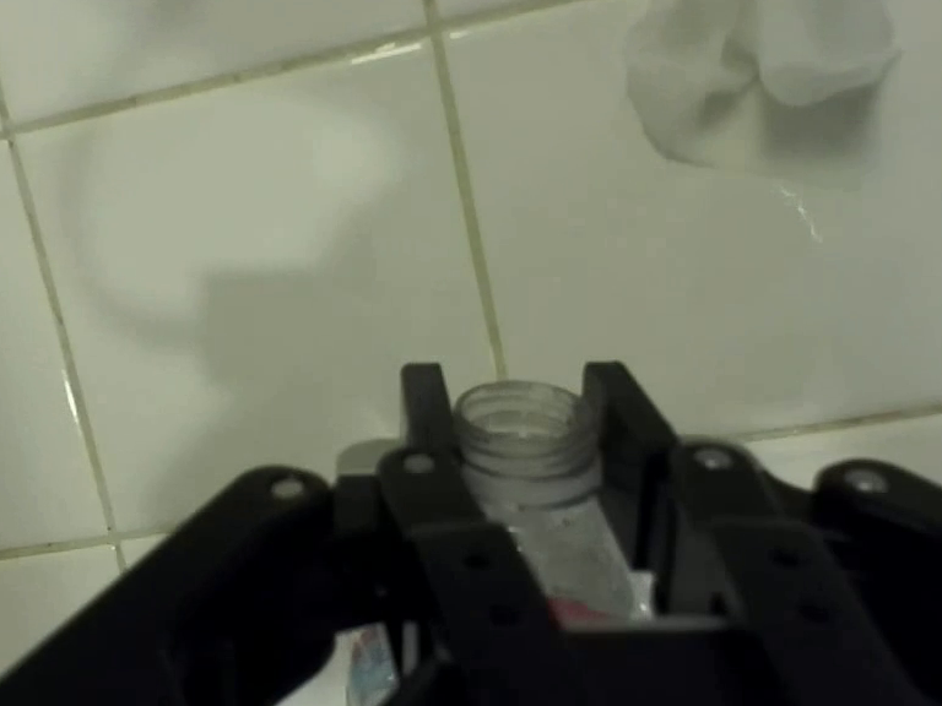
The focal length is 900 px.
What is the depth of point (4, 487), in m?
0.250
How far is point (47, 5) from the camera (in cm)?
22.7
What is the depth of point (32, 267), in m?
0.239
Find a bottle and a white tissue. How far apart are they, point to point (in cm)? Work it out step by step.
Bottle: at (524, 421), depth ≈ 16.4 cm
White tissue: at (763, 20), depth ≈ 20.2 cm
Offset in the image plane ≈ 10.5 cm
Depth offset = 20.2 - 16.4 = 3.8 cm
Distance = √(offset in the image plane² + depth offset²) = √(10.5² + 3.8²) = 11.2 cm
